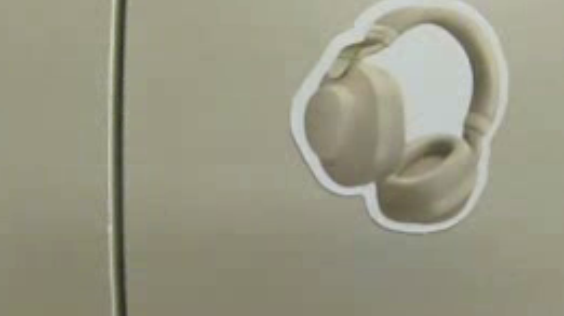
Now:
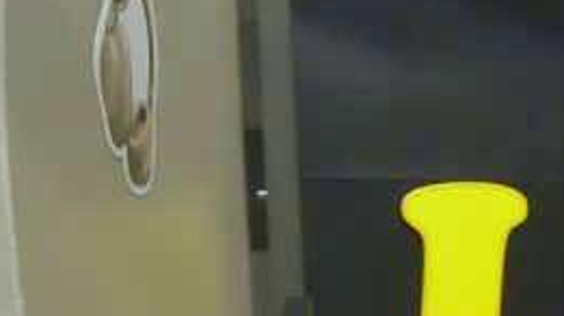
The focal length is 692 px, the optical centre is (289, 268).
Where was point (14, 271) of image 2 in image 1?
moved
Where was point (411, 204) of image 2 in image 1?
out of view
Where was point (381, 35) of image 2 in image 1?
out of view
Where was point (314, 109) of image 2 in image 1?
hidden
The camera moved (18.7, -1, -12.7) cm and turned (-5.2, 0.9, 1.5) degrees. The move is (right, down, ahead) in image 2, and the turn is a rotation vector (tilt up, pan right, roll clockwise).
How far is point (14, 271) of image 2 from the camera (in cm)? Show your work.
In image 1: it moved, so can't triangulate
Depth by eye ≈ 9.4 cm
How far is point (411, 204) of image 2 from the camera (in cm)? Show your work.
In image 1: out of view, so can't triangulate
Depth by eye ≈ 82.9 cm
